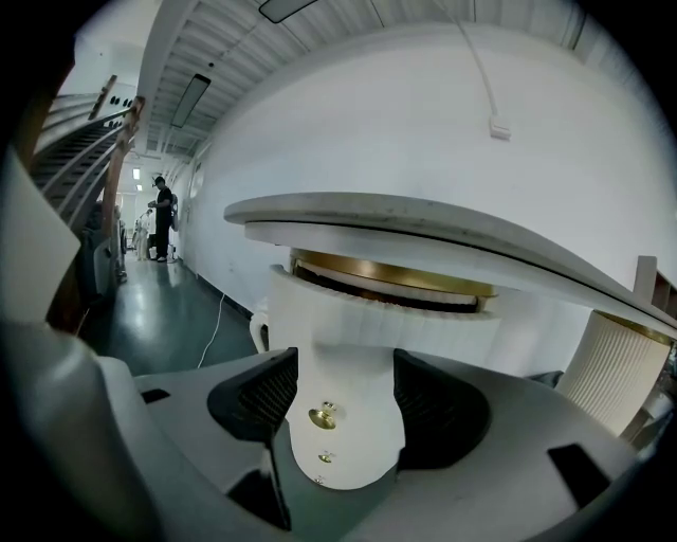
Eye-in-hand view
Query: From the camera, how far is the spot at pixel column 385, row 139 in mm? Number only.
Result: 593
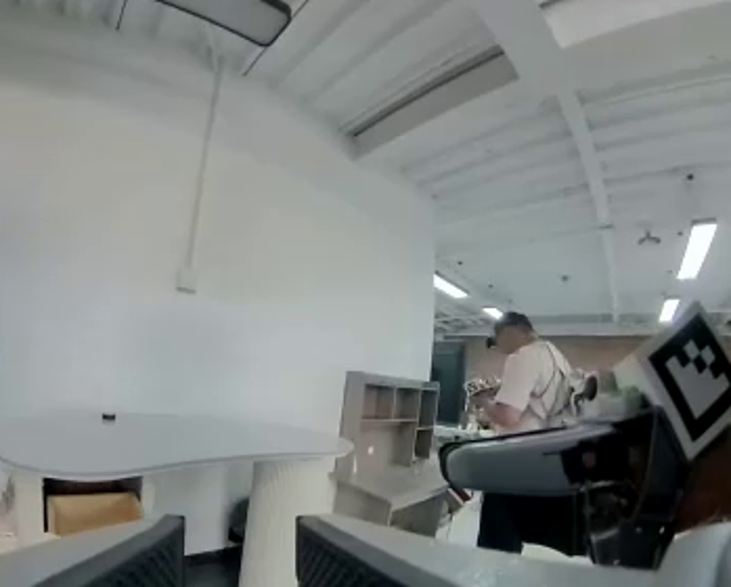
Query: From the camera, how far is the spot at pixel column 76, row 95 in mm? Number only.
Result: 923
